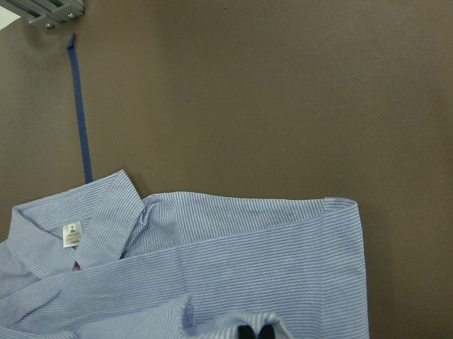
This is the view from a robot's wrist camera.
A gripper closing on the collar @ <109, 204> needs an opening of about nine centimetres.
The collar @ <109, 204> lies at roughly thirty-four centimetres from the camera.
